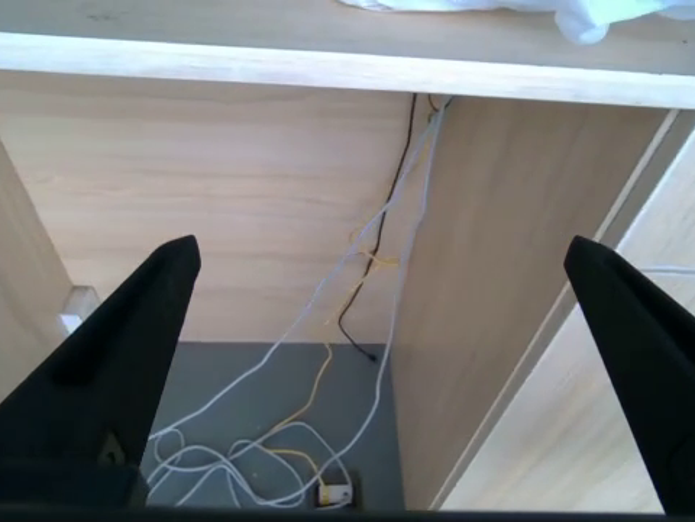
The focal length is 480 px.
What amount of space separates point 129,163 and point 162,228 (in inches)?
5.95

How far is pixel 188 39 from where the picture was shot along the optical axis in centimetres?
24.0

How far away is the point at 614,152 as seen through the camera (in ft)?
1.160

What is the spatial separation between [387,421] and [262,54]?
1002mm

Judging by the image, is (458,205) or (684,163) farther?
(458,205)

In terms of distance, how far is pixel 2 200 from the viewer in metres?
0.827

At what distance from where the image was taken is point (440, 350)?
0.784 m

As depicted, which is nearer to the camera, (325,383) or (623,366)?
(623,366)

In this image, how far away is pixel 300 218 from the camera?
3.148 feet

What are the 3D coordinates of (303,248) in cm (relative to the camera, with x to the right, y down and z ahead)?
(-8.7, -2.2, 101.4)

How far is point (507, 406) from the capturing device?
0.523 meters

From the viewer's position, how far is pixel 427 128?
79.5cm

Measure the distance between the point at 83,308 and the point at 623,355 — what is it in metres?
1.120

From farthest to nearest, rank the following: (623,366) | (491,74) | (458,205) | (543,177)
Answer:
1. (458,205)
2. (543,177)
3. (491,74)
4. (623,366)

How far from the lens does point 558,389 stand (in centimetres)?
49.8

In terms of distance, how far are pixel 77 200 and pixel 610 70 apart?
3.009ft

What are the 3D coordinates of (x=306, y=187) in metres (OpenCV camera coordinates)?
(-0.073, -0.132, 0.908)

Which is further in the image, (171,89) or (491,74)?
(171,89)

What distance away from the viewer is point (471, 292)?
2.135 ft

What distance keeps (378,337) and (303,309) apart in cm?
20.5

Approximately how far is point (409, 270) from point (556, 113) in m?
0.602

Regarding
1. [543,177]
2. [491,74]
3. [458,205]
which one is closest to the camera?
[491,74]

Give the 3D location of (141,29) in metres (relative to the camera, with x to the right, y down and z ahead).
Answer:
(-0.101, -0.114, 0.245)
